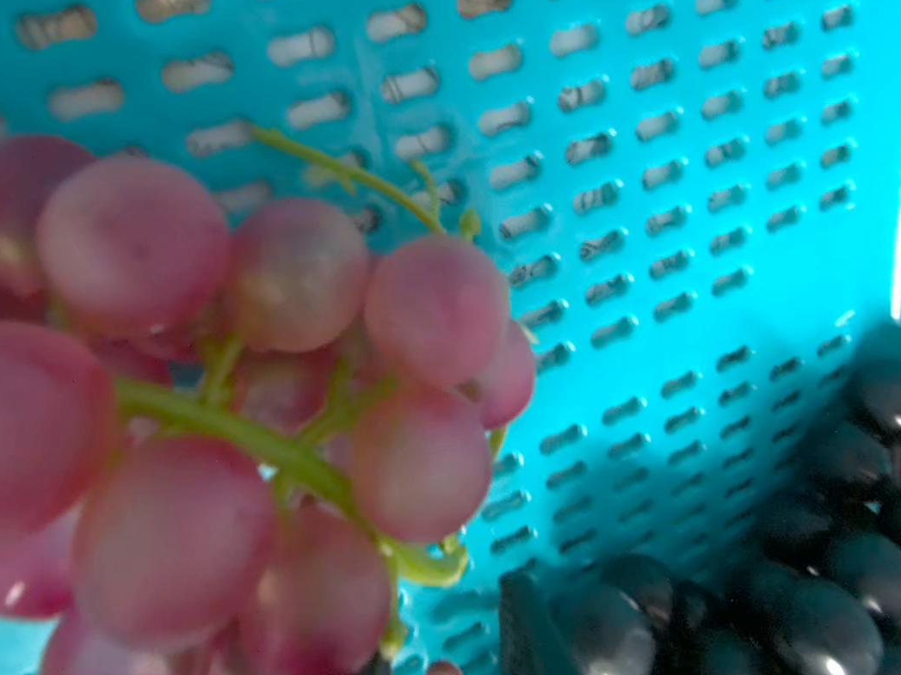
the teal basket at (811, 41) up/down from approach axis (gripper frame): Up by 7 centimetres.
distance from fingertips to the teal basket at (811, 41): 12 centimetres.
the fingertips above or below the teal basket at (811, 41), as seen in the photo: Below.
